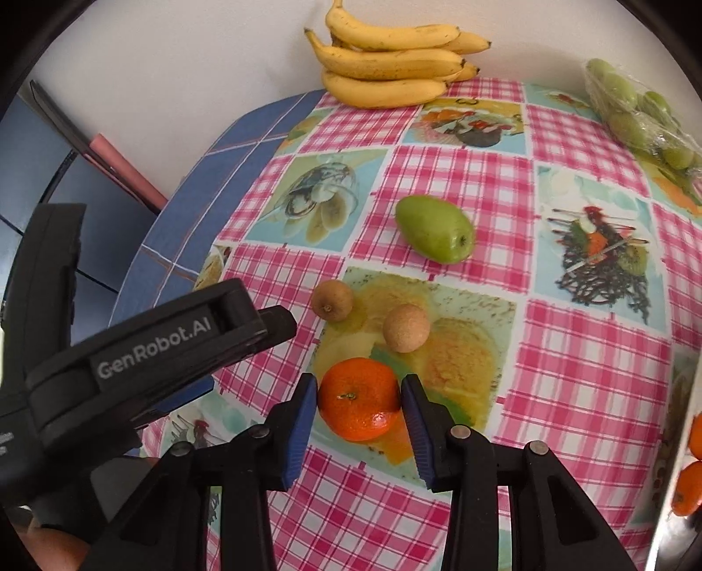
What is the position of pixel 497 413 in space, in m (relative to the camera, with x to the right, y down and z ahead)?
(0.075, 0.055, 0.121)

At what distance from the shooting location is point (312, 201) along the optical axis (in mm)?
230

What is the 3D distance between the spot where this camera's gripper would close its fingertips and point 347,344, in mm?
41

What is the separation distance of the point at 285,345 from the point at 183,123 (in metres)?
0.788

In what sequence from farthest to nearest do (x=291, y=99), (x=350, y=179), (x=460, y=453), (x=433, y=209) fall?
(x=291, y=99), (x=350, y=179), (x=433, y=209), (x=460, y=453)

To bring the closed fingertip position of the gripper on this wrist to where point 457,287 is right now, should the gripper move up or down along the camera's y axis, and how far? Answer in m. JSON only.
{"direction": "up", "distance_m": 0.050}

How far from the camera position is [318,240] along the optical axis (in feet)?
0.680

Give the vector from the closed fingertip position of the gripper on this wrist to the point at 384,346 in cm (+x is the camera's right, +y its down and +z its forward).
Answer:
(1.6, -1.5, 2.9)

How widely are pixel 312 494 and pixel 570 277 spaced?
20.9 centimetres

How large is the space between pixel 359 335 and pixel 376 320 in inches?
0.53

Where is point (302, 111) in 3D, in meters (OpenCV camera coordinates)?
(-0.085, -0.312, 0.336)

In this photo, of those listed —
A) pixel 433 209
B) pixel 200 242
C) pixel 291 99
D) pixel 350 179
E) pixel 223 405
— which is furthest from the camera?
pixel 291 99

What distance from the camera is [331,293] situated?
0.516ft

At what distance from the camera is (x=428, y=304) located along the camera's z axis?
0.517ft

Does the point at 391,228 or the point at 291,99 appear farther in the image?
the point at 291,99

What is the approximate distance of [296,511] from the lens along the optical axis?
0.440 ft

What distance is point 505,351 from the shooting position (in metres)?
0.131

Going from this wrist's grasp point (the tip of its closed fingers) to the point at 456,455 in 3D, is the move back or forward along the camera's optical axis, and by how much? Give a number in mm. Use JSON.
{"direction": "back", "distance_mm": 60}

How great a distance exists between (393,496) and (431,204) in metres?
0.167

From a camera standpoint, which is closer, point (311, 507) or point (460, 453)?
point (460, 453)

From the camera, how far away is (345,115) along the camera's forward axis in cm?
28.2

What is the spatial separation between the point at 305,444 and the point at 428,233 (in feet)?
0.393

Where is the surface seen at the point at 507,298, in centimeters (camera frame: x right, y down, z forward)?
(8.9, -0.6, 14.1)

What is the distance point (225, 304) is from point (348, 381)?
0.218 ft

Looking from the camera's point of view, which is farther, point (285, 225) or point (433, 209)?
point (285, 225)

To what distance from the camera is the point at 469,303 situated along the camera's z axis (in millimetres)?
148

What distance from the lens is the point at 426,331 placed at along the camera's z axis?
0.137 m
